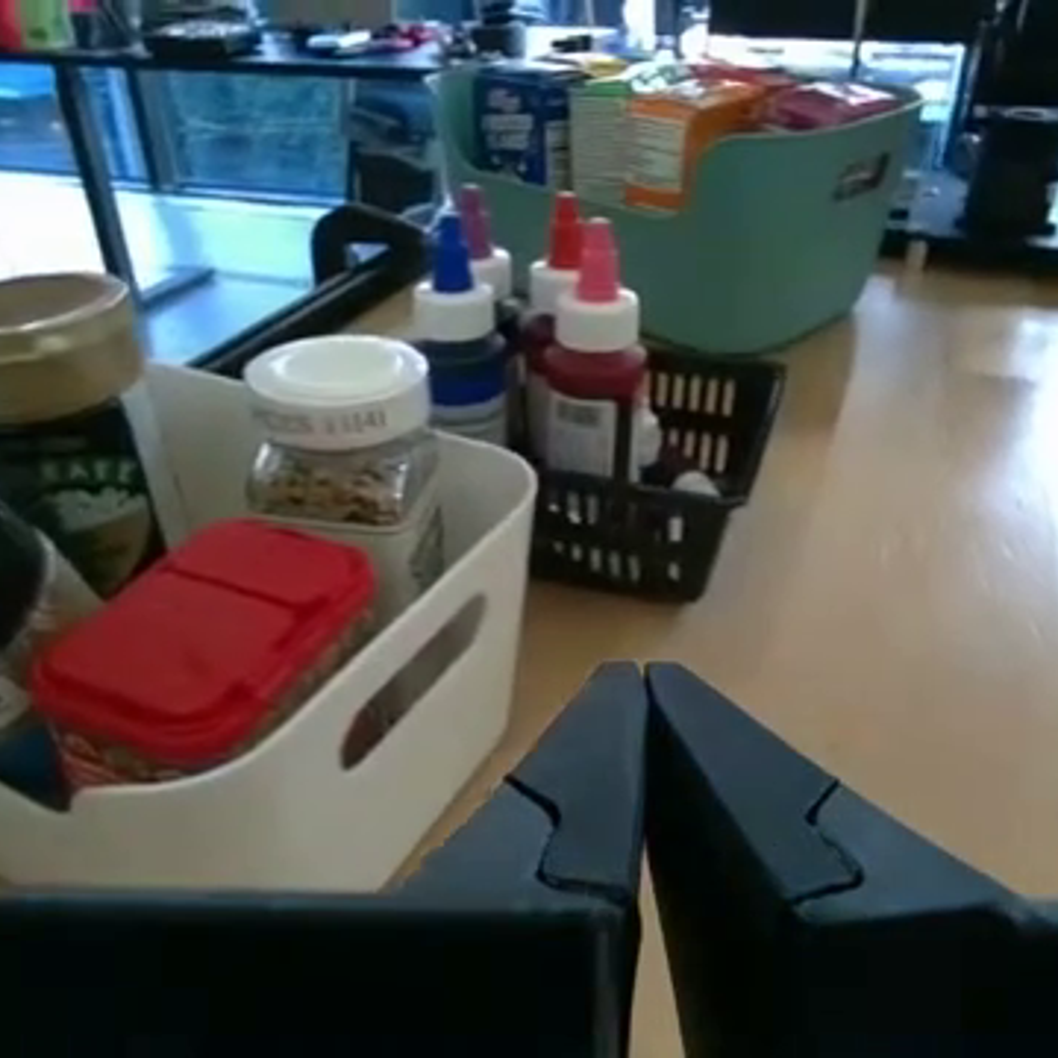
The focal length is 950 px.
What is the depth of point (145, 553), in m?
0.296
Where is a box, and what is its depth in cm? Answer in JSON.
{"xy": [521, 89], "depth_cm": 57.4}
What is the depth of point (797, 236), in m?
0.497
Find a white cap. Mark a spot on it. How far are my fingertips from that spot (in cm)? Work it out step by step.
Where the fingertips would meet: at (635, 704), depth: about 11.0 cm
White cap: at (339, 386), depth: about 22.5 cm
Forward = object depth - fingertip depth = 22.5 - 11.0 = 11.5 cm
Right of the fingertips: about -5.9 cm
Down from the fingertips: about -5.5 cm
Distance = sqrt(forward^2 + right^2 + down^2) = sqrt(11.5^2 + (-5.9)^2 + (-5.5)^2) = 14.0 cm
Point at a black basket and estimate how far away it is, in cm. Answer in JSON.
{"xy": [627, 539], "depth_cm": 32.7}
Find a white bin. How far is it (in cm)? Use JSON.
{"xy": [286, 821], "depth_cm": 19.0}
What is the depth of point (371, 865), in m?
0.230
